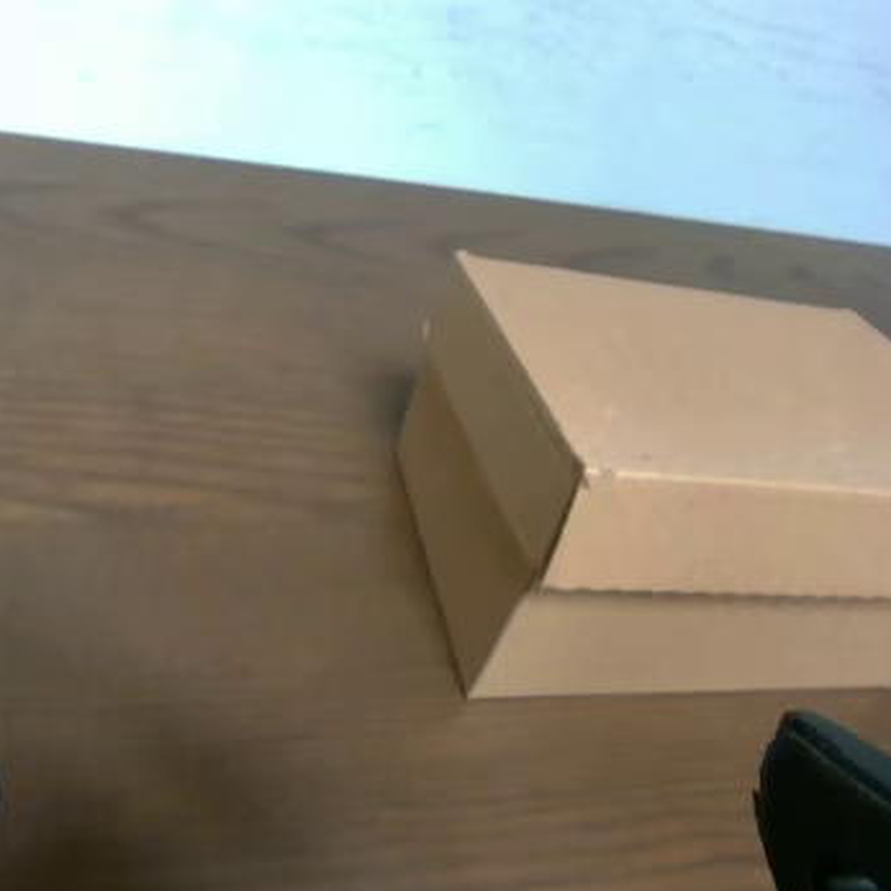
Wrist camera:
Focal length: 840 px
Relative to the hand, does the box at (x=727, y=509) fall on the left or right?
Right
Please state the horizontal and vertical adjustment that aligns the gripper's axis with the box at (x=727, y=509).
101 mm right, 43 mm down
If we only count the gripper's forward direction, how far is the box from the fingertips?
Around 135 mm
